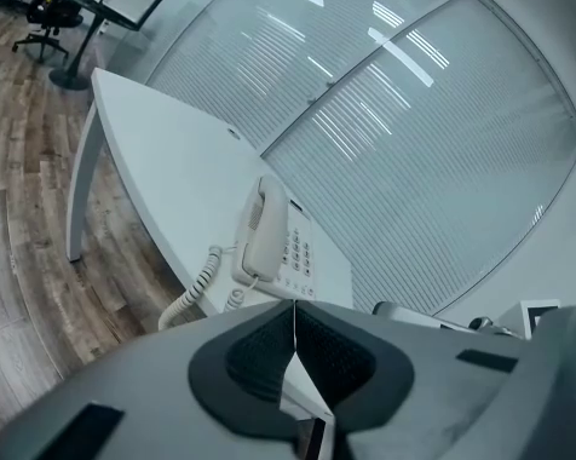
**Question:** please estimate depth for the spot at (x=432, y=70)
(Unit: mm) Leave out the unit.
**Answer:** 479

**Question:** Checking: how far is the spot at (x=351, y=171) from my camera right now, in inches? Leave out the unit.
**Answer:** 27.6

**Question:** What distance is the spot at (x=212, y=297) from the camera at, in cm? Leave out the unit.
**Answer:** 19.8

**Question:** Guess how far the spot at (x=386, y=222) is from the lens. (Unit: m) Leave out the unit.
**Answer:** 0.701

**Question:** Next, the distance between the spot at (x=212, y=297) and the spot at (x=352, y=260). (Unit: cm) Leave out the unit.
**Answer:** 68.9

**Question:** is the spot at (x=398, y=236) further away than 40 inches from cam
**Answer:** No.

